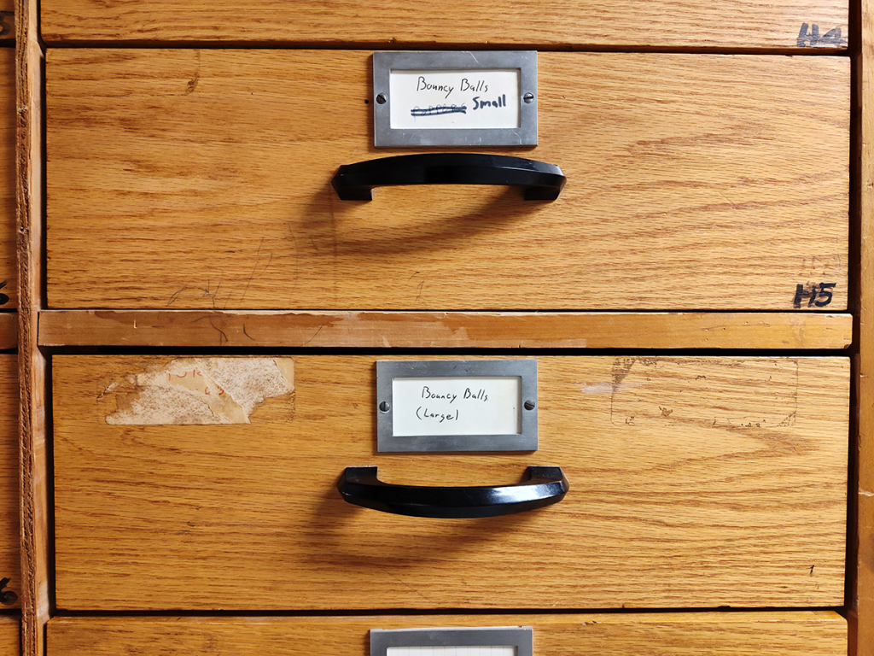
Please report the distance between the lens and the drawer front @ [303, 116].
32.3 cm.

Give me the depth of the white label card @ [457, 406].
32.7 cm.

Can you tell how far the black metal drawer handle @ [450, 174] is from the camera?
30.0 cm.

Could you estimate how far pixel [244, 320] is from the camera?
32.4 cm.

